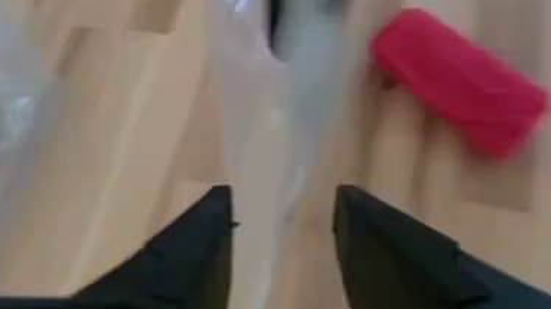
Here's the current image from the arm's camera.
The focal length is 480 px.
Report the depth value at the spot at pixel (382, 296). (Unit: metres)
0.081
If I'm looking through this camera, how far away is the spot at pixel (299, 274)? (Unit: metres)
0.302
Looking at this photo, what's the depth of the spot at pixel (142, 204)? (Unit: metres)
0.324
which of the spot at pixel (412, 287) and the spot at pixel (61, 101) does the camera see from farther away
spot at pixel (61, 101)
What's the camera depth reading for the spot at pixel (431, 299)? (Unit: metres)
0.065
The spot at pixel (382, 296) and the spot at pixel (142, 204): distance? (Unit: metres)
0.266
